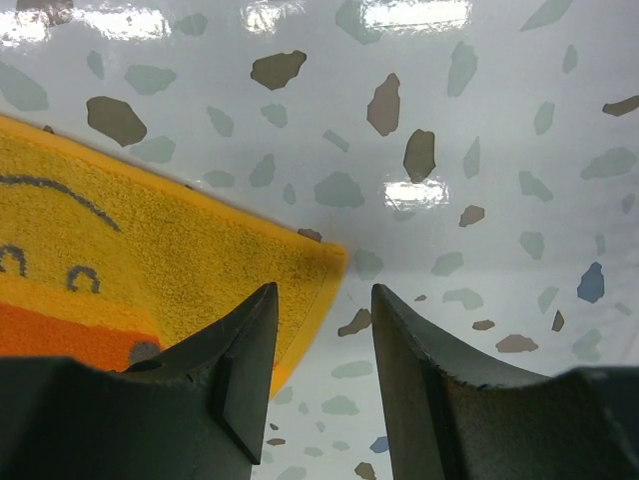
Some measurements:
Looking through the camera, the surface at x=516, y=225 is about 16.3 centimeters away.
The distance separating the surface at x=516, y=225 and the surface at x=595, y=268 is roughly 4.6 centimeters.
The distance from the surface at x=413, y=38 to the surface at x=225, y=46 is 6.4 centimeters.
The estimated depth of the surface at x=225, y=46 from the camera is 13.1 centimeters.
The camera sees the surface at x=257, y=69 at a depth of 13.5 centimeters.
Looking through the camera, the surface at x=421, y=230 is about 16.3 centimeters away.
The surface at x=421, y=230 lies at a distance from the surface at x=257, y=69 of about 8.8 centimeters.
Of the surface at x=595, y=268 and the surface at x=95, y=188, the one farther from the camera is the surface at x=595, y=268.
